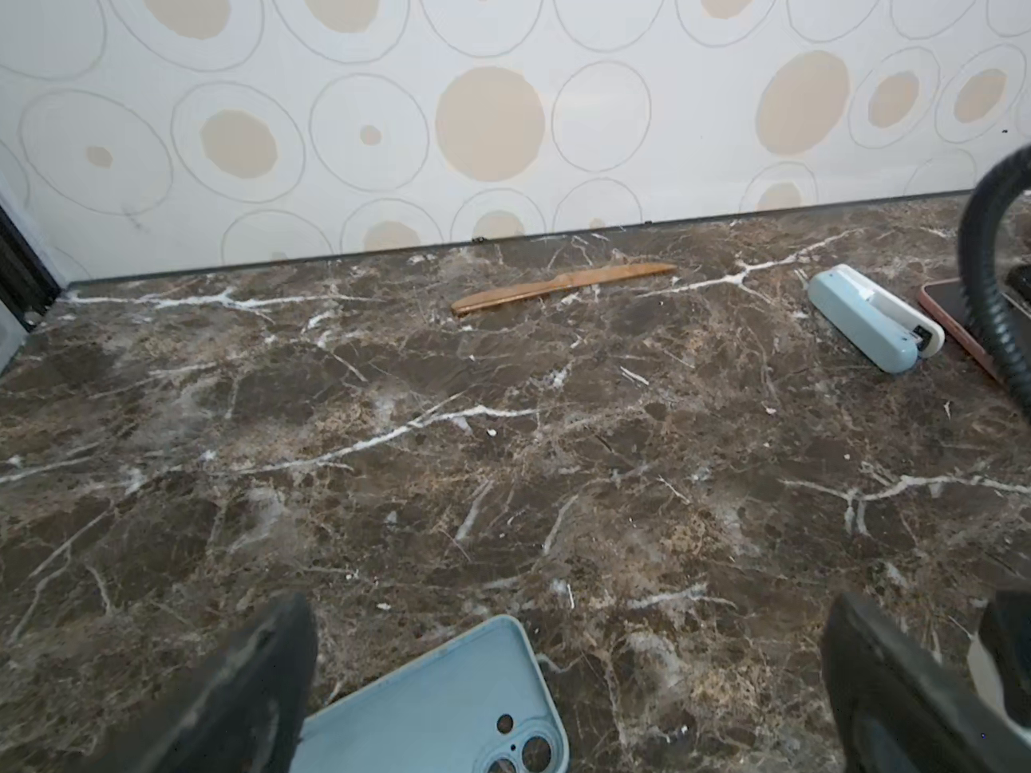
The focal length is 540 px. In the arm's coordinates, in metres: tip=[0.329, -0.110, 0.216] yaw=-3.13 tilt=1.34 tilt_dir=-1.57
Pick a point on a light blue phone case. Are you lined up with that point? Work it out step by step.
Light blue phone case: at (412, 738)
Where the gripper would land if lowered straight down: below the picture
Gap right in the picture ≈ -0.067 m
Gap up in the picture ≈ 0.036 m
Picture right, in the arm's axes = (cos(yaw), sin(yaw)) = (cos(-3.13), sin(-3.13)) = (-1.000, -0.012)
Picture up, in the arm's axes = (-sin(yaw), cos(yaw)) = (0.012, -1.000)
Move = gap right × picture right + gap up × picture up = -0.067 × (-1.000, -0.012) + 0.036 × (0.012, -1.000) = (0.067, -0.035) m
Target = tip + move = (0.329, -0.110) + (0.067, -0.035) = (0.396, -0.145) m
Distance to move = √(0.067² + (-0.035)²) = 0.076 m
Lined up (within 0.02 m)? 0.076 ≥ 0.02, so no
